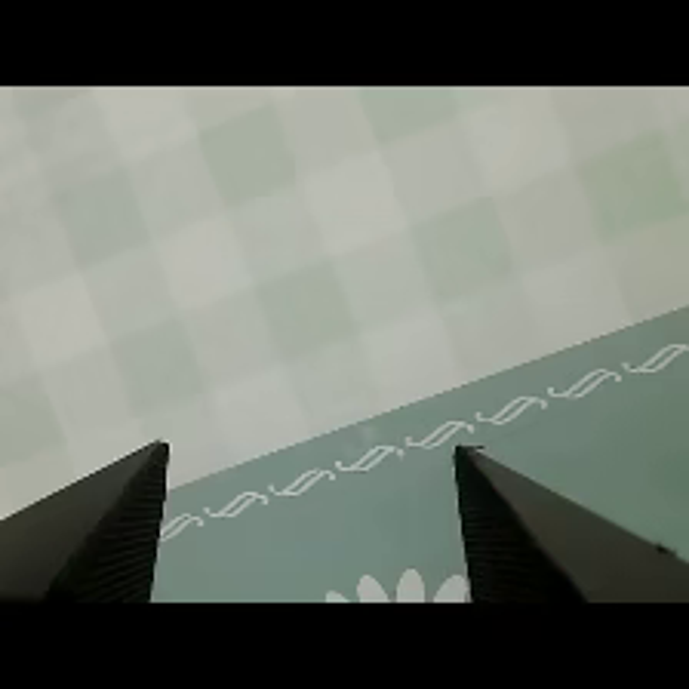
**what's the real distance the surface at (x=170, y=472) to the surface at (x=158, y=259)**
0.104 m.

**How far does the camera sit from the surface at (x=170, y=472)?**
0.365 m.

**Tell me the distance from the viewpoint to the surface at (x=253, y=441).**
0.359 m.

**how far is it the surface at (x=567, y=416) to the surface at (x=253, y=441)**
0.148 m.

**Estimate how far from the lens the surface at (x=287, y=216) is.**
0.349 m.

